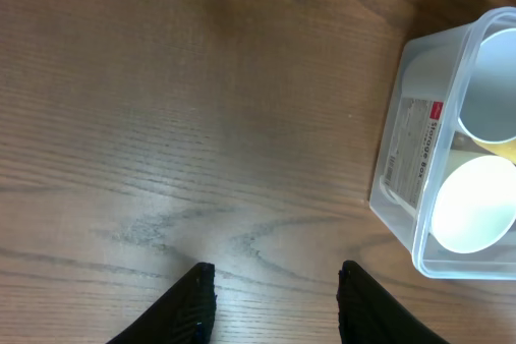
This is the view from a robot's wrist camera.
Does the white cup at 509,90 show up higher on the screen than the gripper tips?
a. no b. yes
b. yes
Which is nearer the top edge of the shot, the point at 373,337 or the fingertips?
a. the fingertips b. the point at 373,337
a. the fingertips
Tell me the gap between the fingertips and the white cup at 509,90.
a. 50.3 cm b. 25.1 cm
b. 25.1 cm
